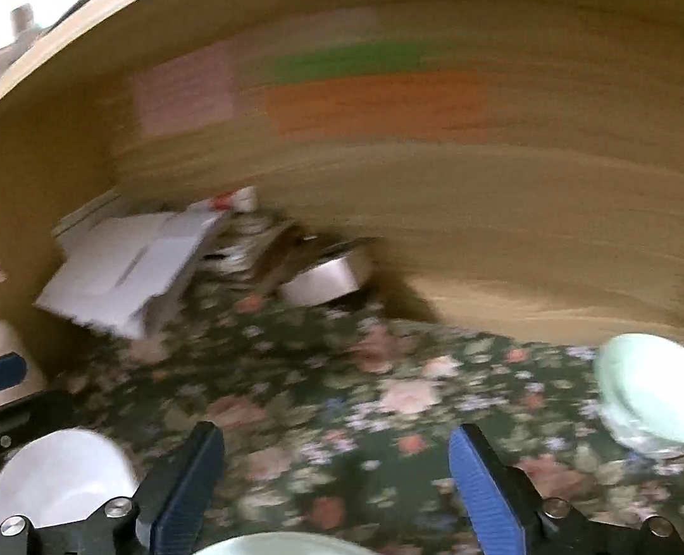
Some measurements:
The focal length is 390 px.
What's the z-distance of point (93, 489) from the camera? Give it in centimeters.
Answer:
about 24.8 cm
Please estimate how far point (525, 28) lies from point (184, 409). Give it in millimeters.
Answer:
about 450 mm
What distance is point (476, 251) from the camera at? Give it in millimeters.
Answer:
about 365 mm
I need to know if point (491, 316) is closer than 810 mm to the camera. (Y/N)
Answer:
Y
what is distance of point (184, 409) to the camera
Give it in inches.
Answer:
about 13.3 in
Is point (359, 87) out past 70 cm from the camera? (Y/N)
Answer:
N
